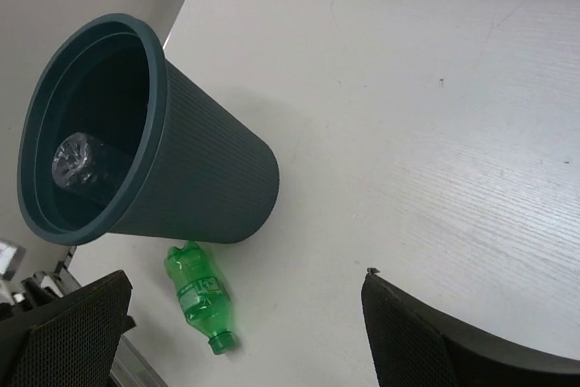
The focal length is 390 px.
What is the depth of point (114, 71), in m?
0.44
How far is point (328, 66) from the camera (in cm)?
51.8
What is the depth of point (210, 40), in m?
0.65
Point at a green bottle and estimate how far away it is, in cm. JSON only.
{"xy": [202, 294], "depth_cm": 51.2}
